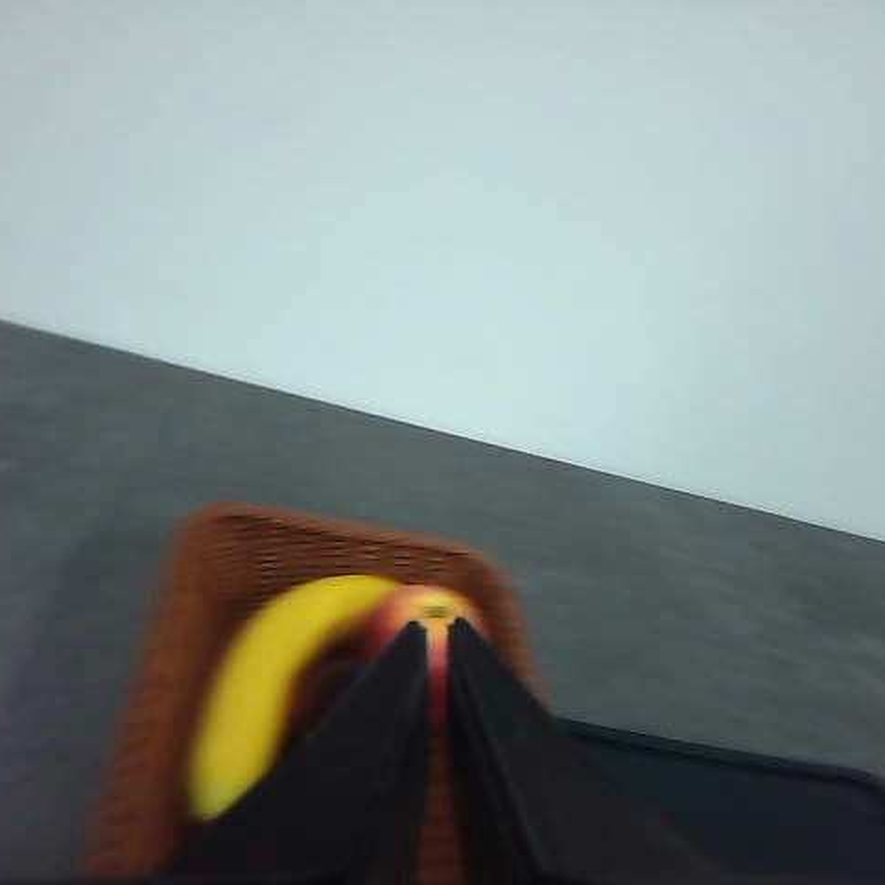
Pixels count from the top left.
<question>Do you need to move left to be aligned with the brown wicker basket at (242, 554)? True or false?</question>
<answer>true</answer>
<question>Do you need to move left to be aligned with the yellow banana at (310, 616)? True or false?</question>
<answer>true</answer>
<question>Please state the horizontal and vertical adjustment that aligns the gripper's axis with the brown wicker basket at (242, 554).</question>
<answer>left: 11.5 centimetres / down: 15.9 centimetres</answer>
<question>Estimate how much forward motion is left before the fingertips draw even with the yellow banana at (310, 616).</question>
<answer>27.7 centimetres</answer>
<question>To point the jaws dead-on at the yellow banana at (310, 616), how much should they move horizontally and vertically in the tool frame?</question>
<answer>left: 6.8 centimetres / down: 17.0 centimetres</answer>
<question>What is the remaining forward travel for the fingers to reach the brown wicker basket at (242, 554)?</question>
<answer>32.8 centimetres</answer>
